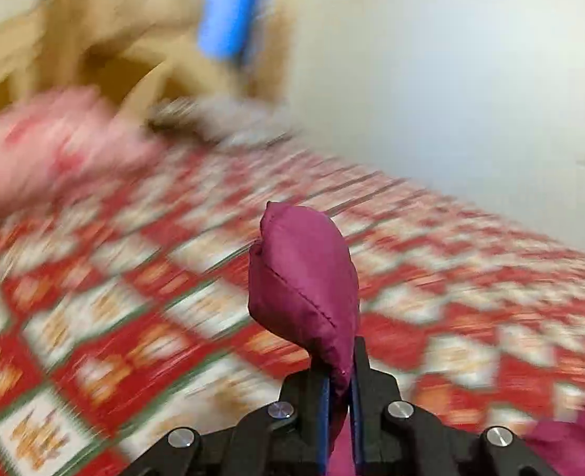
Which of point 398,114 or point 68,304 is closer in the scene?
point 68,304

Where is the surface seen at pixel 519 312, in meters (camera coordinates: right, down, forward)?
(0.405, 0.130, 0.467)

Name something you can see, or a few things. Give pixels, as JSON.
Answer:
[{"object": "pink pillow", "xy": [38, 152]}]

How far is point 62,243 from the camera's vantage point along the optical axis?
1.422 ft

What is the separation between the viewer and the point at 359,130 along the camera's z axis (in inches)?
80.39

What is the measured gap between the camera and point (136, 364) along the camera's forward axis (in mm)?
272

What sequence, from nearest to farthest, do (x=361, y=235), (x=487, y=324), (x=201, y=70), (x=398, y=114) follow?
1. (x=487, y=324)
2. (x=361, y=235)
3. (x=201, y=70)
4. (x=398, y=114)

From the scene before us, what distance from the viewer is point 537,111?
4.798 ft

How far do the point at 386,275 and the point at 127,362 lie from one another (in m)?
0.408

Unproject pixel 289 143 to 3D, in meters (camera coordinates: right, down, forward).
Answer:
(-0.022, -0.450, 1.501)

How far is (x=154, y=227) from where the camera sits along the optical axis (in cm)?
53.4

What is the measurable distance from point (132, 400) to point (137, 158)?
26.26 inches

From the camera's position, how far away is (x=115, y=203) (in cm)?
59.8

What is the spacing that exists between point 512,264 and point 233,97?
1.427m

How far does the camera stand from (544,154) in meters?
1.525

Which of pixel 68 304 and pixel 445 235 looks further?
pixel 445 235

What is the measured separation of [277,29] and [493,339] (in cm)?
179.7

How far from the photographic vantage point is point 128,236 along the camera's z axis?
49.0 centimetres
